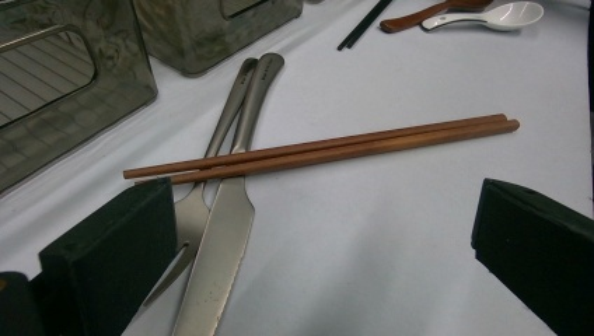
I need to know if the spot at x=432, y=39 is closer than 7 inches to the camera. No
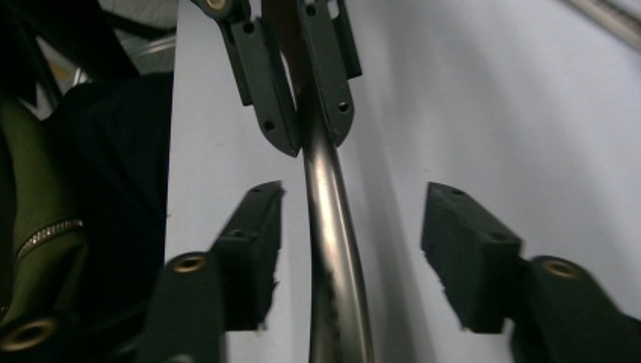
I need to know if the spot at x=481, y=182 is closer than 7.5 inches to the camera. Yes
